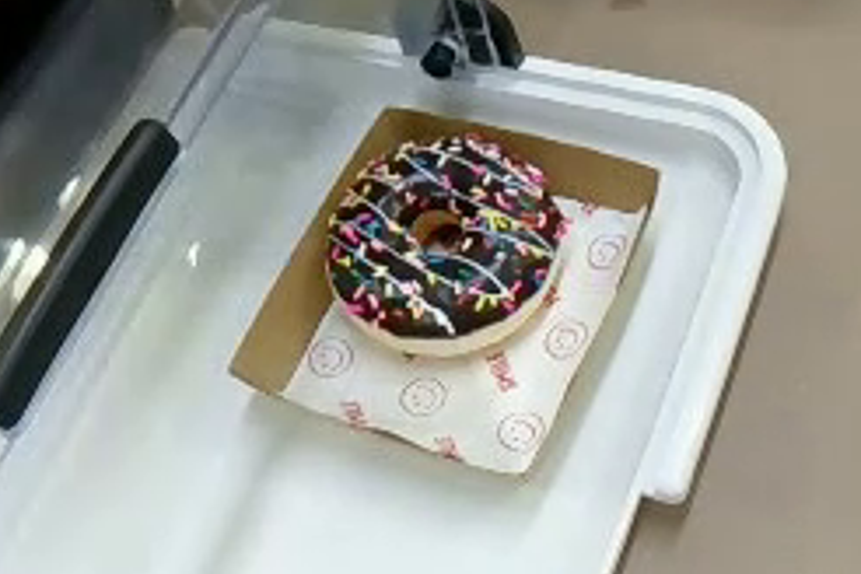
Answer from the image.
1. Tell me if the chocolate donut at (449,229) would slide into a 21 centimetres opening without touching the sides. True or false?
true
